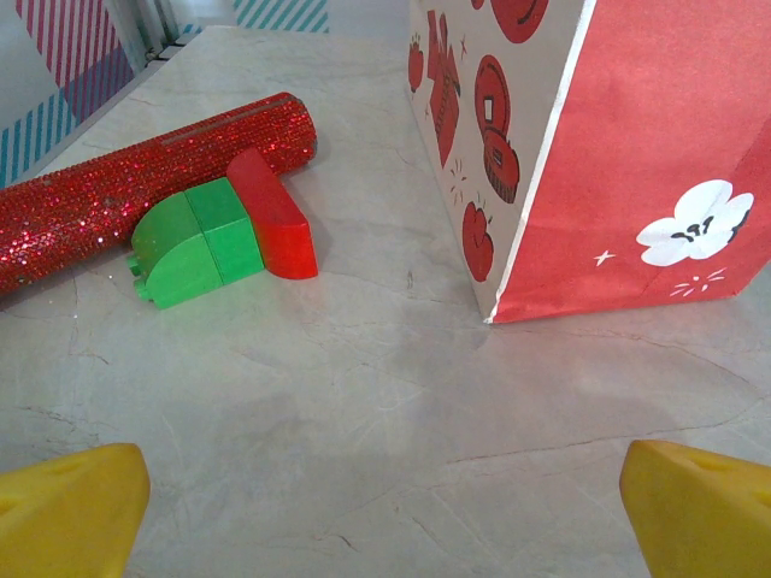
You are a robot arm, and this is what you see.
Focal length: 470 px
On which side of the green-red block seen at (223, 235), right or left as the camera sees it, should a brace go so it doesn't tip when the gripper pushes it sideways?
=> left
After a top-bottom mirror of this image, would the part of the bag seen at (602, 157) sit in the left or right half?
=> right
